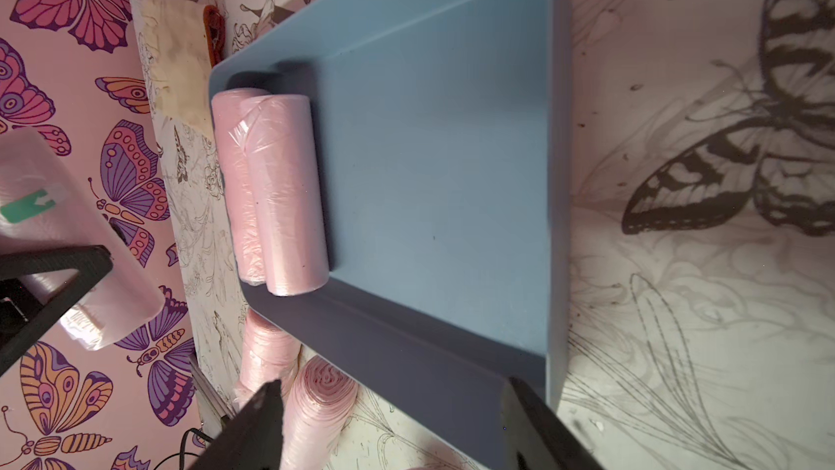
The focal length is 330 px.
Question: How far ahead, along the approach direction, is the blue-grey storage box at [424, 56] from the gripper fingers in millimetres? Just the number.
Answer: 117

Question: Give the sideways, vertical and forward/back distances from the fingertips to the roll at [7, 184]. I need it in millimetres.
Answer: 177 left, then 31 up, then 76 forward

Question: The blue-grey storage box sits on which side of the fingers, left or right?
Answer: right

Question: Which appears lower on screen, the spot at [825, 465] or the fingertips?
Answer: the spot at [825, 465]

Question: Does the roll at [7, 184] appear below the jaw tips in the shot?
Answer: no

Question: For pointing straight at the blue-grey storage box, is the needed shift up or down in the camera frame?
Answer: up

